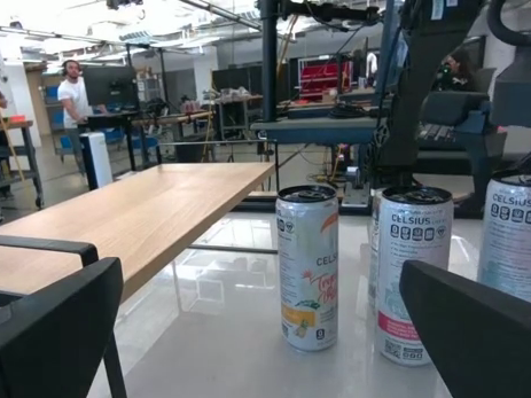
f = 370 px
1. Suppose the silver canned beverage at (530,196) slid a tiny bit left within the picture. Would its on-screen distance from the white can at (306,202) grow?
no
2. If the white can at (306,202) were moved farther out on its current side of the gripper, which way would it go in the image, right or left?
right
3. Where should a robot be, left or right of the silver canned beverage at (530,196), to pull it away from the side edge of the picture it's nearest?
left
